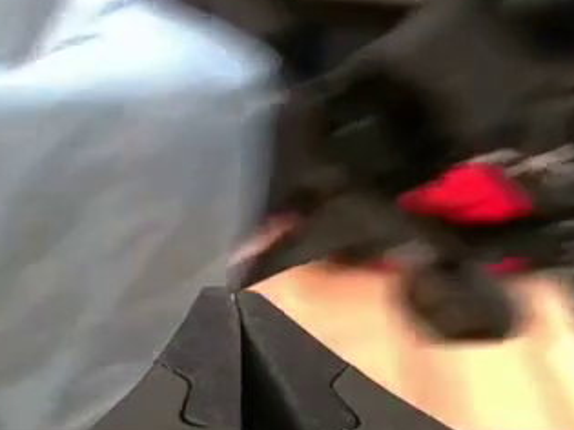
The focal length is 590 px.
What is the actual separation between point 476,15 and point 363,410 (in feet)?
0.54

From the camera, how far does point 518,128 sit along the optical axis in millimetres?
200

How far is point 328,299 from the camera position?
0.46m

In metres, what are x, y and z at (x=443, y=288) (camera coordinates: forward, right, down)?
(0.250, 0.061, 0.030)

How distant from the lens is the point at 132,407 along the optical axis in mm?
62

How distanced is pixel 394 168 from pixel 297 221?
0.04m

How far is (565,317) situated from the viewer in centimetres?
48.4

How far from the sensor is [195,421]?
59 millimetres

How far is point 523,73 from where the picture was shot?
201 mm

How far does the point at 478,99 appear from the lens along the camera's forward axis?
0.20 m

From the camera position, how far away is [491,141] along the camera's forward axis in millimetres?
199

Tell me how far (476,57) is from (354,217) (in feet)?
0.23

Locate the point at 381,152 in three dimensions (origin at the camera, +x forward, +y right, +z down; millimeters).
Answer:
(235, 35, -24)

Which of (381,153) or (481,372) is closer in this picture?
(381,153)

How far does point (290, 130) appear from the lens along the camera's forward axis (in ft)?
0.74

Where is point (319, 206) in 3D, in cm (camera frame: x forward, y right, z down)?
(23.5, 1.2, -0.3)

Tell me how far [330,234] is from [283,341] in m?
0.15

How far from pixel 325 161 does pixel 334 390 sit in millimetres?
168

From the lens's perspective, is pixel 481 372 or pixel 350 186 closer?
pixel 350 186

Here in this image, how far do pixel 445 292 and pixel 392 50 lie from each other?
102 millimetres
